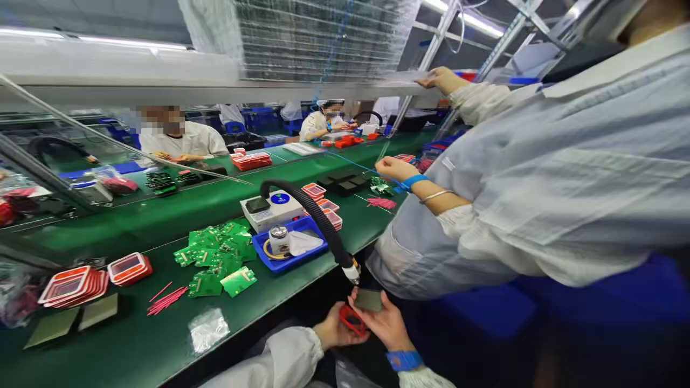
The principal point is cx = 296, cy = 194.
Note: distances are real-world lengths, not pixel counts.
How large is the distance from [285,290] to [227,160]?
1.09 metres

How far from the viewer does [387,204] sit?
2.291 feet

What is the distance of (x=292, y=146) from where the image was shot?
128.0 cm

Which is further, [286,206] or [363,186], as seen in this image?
[363,186]

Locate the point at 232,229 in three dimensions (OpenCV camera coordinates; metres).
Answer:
(-0.201, 0.146, 0.540)

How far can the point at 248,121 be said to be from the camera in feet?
14.00

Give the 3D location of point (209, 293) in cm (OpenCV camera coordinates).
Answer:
(-19.9, 29.9, 39.4)

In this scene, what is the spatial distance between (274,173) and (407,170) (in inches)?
60.15

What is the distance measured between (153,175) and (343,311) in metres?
1.03

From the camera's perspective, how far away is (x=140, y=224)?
69.7cm

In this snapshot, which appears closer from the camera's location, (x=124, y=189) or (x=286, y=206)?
(x=286, y=206)

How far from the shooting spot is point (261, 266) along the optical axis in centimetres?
46.0

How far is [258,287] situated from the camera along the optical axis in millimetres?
412

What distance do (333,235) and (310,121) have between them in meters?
1.44

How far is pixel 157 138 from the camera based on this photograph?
988mm

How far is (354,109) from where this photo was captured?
12.793 ft

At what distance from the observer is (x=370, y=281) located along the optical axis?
28.89 inches

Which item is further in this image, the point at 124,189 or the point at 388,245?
the point at 124,189

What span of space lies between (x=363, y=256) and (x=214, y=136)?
1207mm

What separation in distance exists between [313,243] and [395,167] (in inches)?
13.98

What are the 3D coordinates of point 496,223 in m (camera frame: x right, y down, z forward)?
(0.251, 0.048, 0.218)
